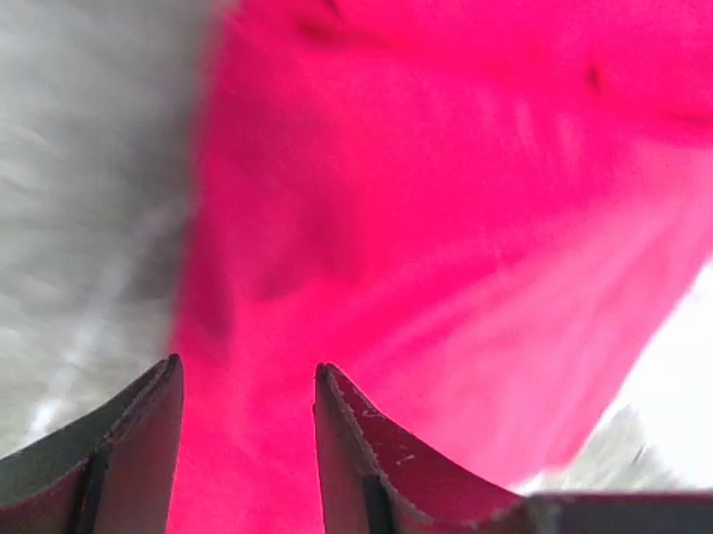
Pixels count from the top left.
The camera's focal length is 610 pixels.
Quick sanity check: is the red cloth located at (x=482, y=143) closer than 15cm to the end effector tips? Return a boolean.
True
